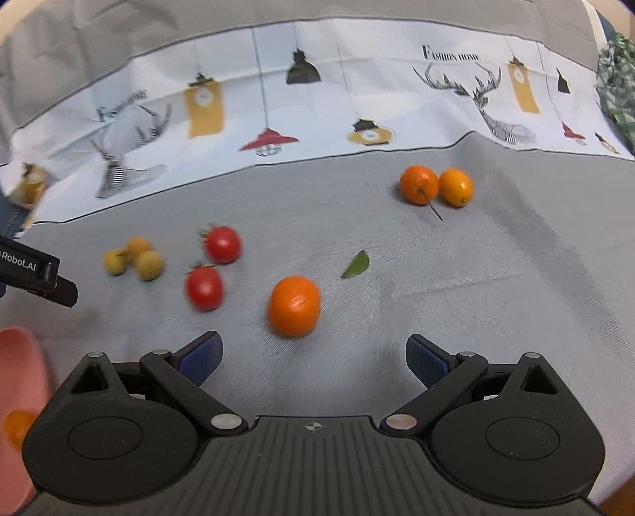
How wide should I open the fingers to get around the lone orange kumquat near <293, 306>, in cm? 3.4
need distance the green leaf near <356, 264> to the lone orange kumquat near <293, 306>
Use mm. 74
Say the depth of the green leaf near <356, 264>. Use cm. 23.3
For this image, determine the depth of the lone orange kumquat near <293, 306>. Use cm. 18.1
